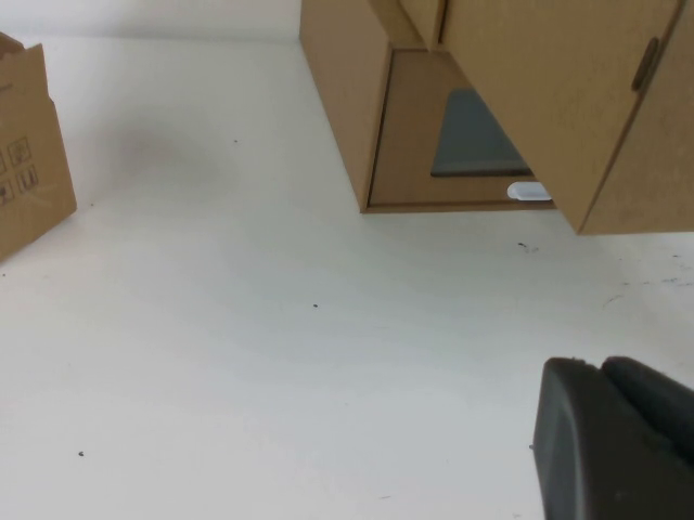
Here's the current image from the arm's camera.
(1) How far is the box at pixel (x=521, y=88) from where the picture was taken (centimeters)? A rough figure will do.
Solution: 34 centimeters
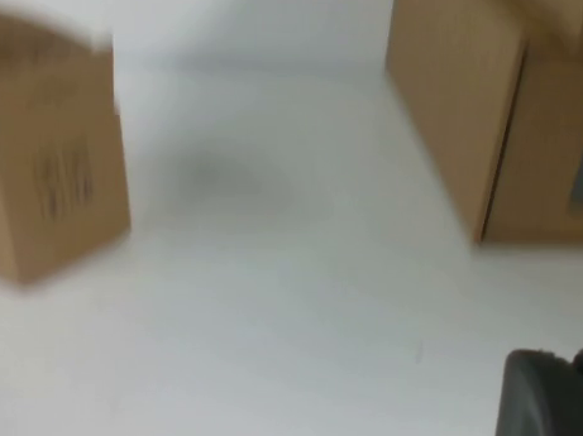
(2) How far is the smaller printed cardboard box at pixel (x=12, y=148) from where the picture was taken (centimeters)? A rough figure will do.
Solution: 38 centimeters
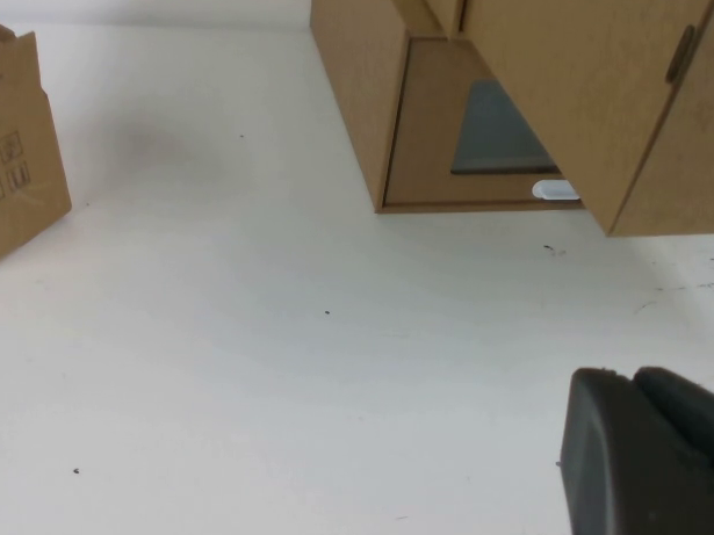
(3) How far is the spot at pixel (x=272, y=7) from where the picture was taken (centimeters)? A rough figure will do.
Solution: 76 centimeters
